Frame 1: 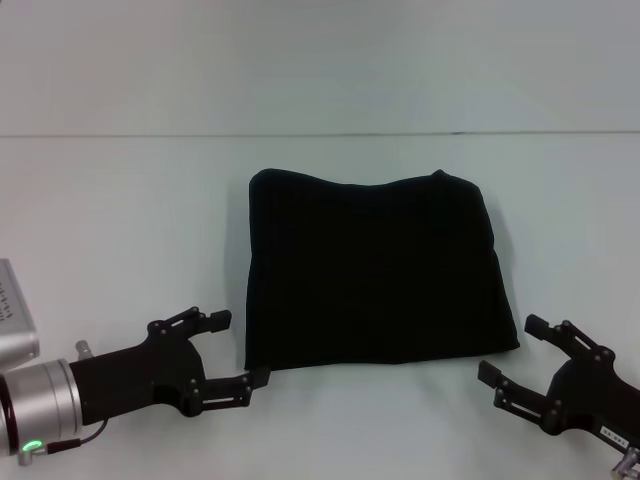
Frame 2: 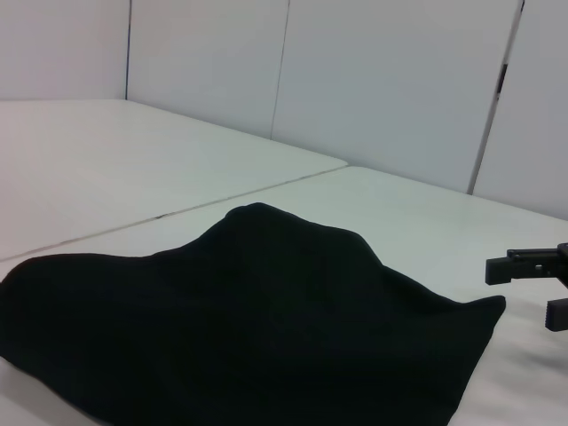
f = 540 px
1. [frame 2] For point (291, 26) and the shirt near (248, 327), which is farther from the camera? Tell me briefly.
Between point (291, 26) and the shirt near (248, 327), the one lying at greater depth is point (291, 26).
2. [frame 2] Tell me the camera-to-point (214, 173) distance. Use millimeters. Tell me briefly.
The distance from the camera to point (214, 173) is 765 mm.
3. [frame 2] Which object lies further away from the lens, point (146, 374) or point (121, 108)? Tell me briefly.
Of point (146, 374) and point (121, 108), the more remote from the camera is point (121, 108).
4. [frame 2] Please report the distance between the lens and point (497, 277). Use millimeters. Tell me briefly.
The estimated depth of point (497, 277) from the camera is 396 mm.
